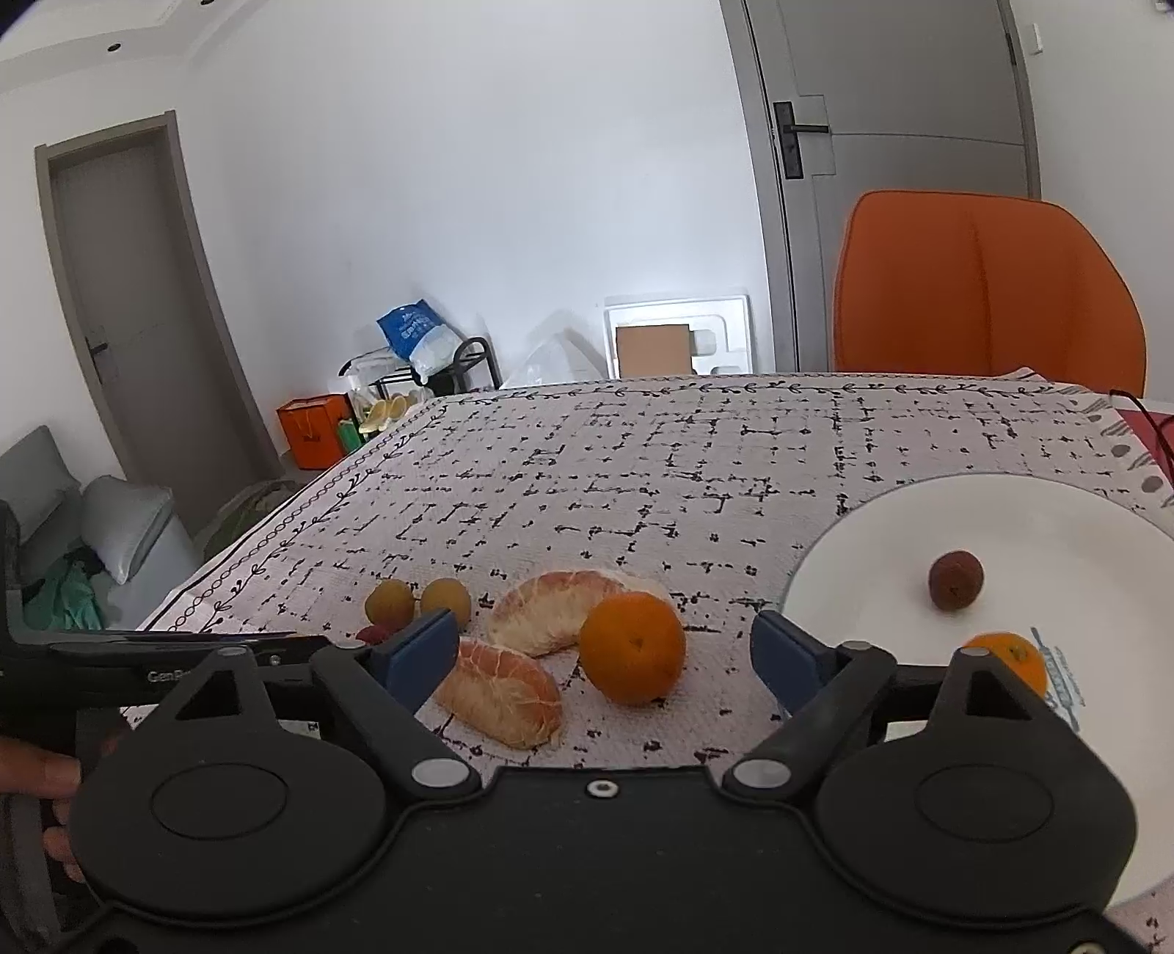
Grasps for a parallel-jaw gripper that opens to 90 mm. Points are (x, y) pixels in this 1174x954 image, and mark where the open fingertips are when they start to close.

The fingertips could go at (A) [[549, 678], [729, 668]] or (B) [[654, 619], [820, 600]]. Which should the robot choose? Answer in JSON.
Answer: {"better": "A", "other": "finger_hits_object"}

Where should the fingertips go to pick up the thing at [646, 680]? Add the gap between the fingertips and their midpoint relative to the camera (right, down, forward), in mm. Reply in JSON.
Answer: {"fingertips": [[547, 669], [732, 653]], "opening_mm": 74, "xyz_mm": [14, 70, 207]}

